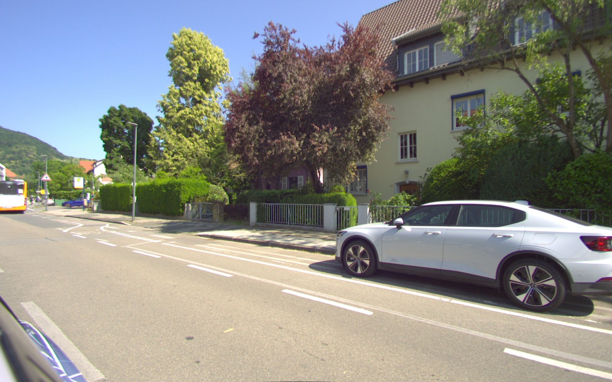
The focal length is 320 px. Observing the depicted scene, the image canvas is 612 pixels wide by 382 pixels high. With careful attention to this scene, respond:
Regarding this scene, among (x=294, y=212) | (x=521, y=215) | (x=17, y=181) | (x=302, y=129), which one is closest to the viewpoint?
(x=521, y=215)

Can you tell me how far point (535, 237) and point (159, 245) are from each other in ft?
33.0

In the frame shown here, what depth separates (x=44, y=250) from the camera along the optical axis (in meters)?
9.25

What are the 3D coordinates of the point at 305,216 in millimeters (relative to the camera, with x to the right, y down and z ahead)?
(166, 1145, 13826)

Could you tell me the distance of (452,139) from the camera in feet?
49.8

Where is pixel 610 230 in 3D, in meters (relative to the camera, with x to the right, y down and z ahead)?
(3.84, 0.50, 3.95)

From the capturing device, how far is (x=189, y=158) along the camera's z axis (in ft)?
105

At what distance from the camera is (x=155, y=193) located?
855 inches

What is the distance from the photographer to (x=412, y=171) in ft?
53.9

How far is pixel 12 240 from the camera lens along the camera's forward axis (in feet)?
37.6

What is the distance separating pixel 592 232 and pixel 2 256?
12107mm

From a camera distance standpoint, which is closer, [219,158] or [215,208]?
[215,208]

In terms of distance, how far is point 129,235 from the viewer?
1369 centimetres

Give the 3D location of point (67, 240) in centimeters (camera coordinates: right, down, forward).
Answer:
(-858, 179, 1167)

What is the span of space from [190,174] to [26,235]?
12.5m

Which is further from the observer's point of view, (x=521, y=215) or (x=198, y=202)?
(x=198, y=202)

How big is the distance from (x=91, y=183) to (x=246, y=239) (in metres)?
61.7

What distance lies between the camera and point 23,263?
288 inches

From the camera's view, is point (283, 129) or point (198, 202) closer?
point (283, 129)

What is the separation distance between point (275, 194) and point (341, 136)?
14824 millimetres

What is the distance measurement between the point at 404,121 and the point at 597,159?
32.4 ft

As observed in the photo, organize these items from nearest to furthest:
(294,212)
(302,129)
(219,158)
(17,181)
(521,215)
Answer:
(521,215), (302,129), (294,212), (219,158), (17,181)

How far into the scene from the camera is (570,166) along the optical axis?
7.94 meters
